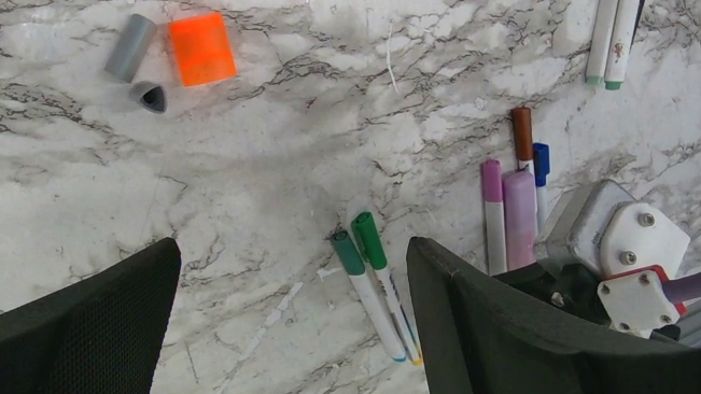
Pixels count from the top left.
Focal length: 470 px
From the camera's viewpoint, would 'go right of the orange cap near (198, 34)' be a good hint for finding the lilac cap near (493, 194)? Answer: Yes
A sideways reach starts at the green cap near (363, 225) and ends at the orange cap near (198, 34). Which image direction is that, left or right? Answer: Left
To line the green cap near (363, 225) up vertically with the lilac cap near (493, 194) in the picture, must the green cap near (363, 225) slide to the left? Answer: No
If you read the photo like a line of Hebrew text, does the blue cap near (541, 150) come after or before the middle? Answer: Before
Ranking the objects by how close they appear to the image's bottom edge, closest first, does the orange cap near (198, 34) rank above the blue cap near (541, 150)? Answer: No
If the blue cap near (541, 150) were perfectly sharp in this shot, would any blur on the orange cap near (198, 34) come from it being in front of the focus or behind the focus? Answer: In front of the focus
